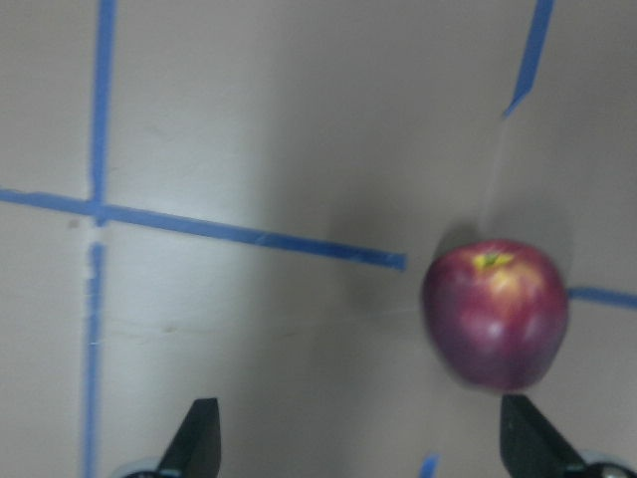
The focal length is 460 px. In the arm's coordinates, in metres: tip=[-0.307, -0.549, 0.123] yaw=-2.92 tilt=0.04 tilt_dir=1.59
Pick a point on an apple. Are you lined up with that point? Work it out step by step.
Apple: pixel (494, 294)
Spot straight below the gripper: (343, 296)
Gap right in the picture ≈ 0.073 m
Gap up in the picture ≈ 0.018 m
Picture right, in the arm's axes = (cos(yaw), sin(yaw)) = (cos(-2.92), sin(-2.92)) = (-0.976, -0.220)
Picture up, in the arm's axes = (-sin(yaw), cos(yaw)) = (0.220, -0.976)
Move = gap right * picture right + gap up * picture up = 0.073 * (-0.976, -0.220) + 0.018 * (0.220, -0.976) = (-0.067, -0.034) m
Target = tip + move = (-0.307, -0.549) + (-0.067, -0.034) = (-0.374, -0.583) m
Distance to move = sqrt((-0.067)^2 + (-0.034)^2) = 0.075 m
Lined up (within 0.02 m)? 0.075 >= 0.02, so no
